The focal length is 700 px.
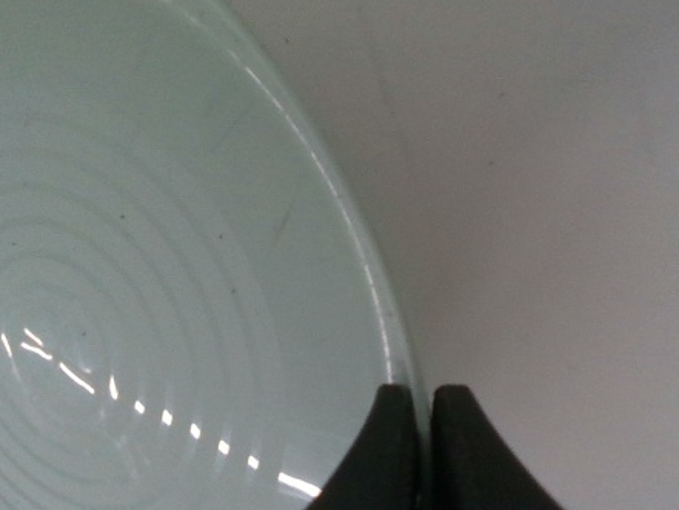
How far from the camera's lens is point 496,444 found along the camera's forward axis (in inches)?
3.68

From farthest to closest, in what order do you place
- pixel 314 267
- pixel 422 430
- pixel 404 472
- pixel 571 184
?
1. pixel 571 184
2. pixel 314 267
3. pixel 422 430
4. pixel 404 472

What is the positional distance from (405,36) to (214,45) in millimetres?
52

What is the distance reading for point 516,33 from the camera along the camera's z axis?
15.8cm

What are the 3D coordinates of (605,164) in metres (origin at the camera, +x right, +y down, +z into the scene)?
(0.061, -0.021, 0.156)

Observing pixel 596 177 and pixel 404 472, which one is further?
pixel 596 177

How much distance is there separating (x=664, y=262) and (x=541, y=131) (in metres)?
0.041

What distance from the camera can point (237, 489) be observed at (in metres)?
0.153

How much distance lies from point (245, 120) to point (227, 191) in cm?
1.5

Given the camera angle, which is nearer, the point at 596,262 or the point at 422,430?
the point at 422,430

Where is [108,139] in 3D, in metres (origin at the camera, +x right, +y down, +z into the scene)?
(-0.047, -0.024, 0.146)

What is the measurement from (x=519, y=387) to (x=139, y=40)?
4.63 inches

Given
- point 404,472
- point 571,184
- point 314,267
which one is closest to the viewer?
point 404,472

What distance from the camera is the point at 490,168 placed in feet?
0.543

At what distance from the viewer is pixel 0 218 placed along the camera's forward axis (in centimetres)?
15.9

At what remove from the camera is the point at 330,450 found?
0.143 meters

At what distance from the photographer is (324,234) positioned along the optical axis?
0.139 meters

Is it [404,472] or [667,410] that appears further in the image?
[667,410]

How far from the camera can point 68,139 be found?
0.489ft

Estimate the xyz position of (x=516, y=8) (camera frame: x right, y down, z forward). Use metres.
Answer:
(0.040, -0.056, 0.157)

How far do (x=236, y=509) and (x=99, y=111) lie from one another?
3.49 inches

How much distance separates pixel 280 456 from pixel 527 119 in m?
0.094

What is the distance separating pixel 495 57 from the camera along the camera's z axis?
6.33 inches
